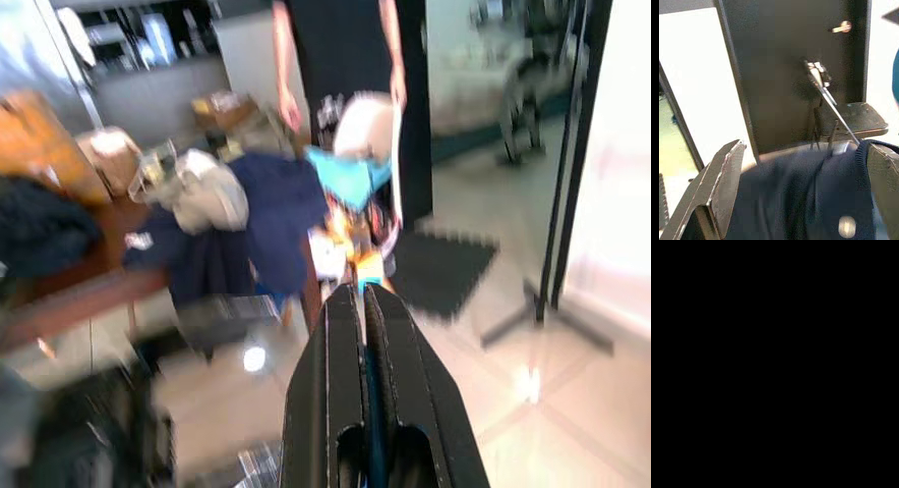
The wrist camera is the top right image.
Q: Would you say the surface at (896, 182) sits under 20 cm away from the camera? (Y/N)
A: Y.
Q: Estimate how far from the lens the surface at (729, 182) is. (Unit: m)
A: 0.085
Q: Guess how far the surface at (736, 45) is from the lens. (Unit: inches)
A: 40.7
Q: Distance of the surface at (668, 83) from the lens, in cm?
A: 99.5
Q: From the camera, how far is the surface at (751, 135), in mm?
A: 1182
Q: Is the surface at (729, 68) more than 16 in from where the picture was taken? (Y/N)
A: Y.
